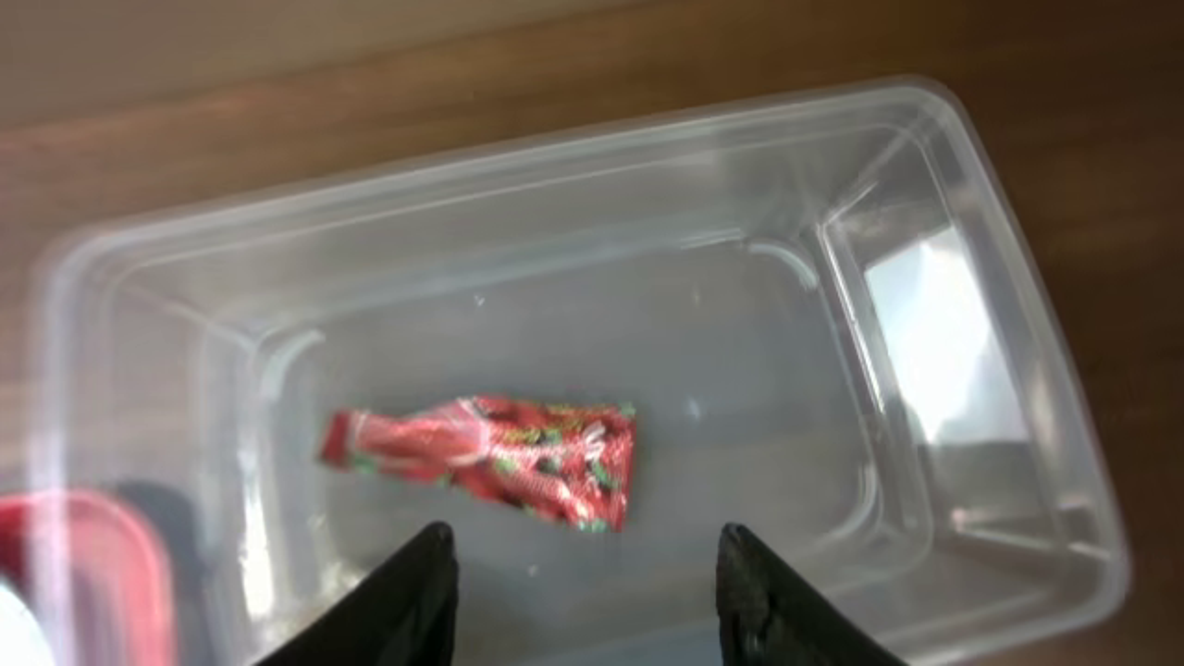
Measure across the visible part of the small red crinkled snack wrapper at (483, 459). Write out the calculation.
Real size ≈ 14.2 cm
Opposite edges: (323, 448), (629, 469)
Size in the image = √((629 − 323)² + (469 − 448)²) = 307 px
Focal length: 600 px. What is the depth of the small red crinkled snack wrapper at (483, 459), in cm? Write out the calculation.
Distance = focal length × real size / size in the image = 600 × 14.2 / 307 = 27.8 cm
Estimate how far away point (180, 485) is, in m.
0.272
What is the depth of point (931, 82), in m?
0.329
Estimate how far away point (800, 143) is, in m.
0.230
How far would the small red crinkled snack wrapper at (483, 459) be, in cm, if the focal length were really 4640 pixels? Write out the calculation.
Distance = focal length × real size / size in the image = 4640 × 14.2 / 307 = 214.6 cm
